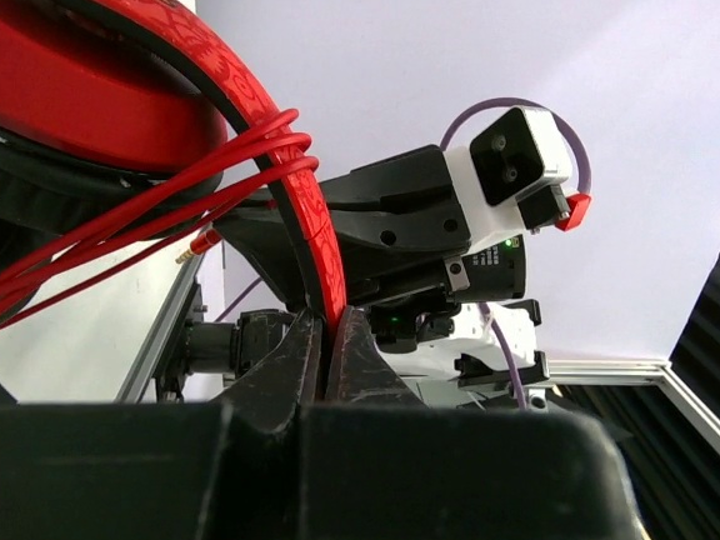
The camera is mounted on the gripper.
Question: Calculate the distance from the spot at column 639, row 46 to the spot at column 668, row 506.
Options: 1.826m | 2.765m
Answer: 2.765m

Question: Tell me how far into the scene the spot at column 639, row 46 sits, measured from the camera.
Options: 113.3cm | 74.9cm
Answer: 74.9cm

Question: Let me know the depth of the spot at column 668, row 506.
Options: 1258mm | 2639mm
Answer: 2639mm

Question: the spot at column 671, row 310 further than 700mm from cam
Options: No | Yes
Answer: Yes

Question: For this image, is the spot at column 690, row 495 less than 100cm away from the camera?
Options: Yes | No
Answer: No

